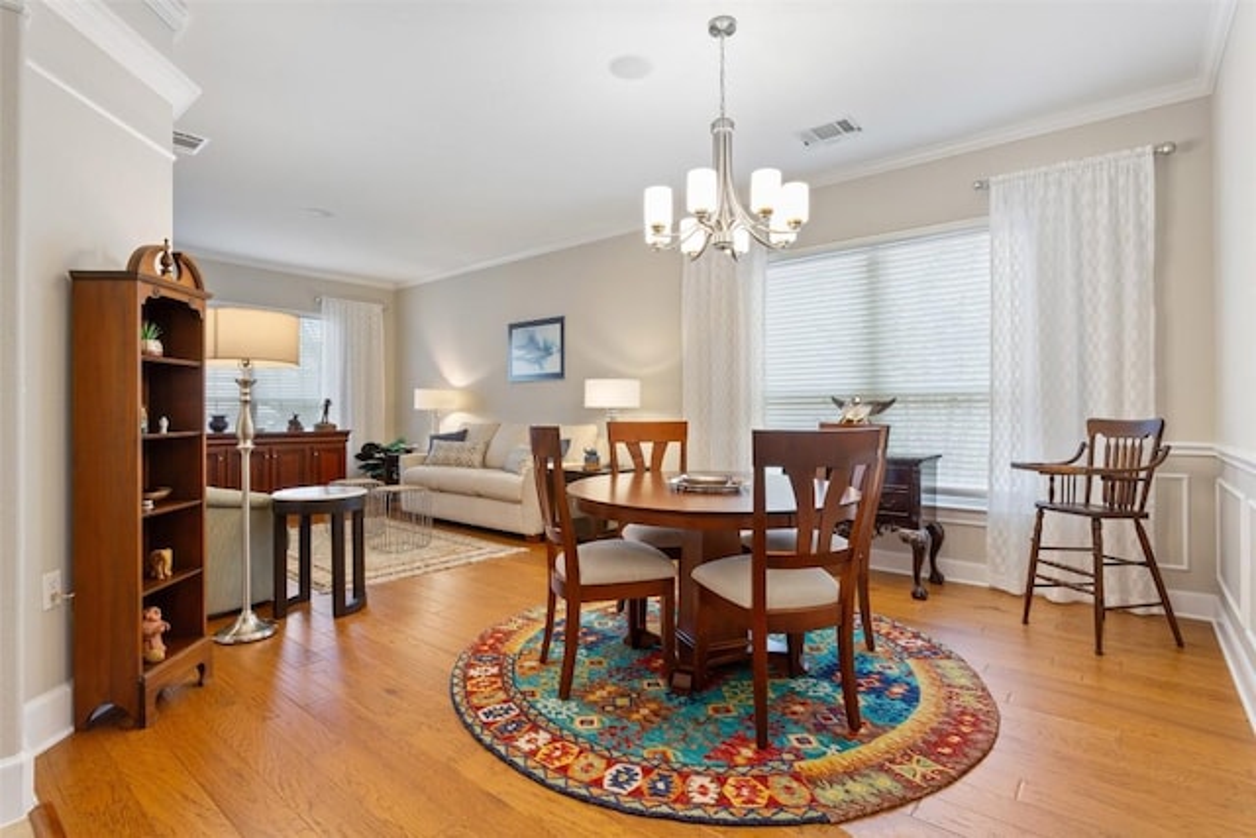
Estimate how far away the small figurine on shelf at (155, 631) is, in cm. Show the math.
Edge pixels: (154, 605), (154, 664)
Actual size ≈ 20.2 cm
Apparent size = 664 - 605 = 59 px
Focal length ≈ 630 px
Distance = focal length · actual size / apparent size = 630 · 20.2 / 59 = 215.7 cm
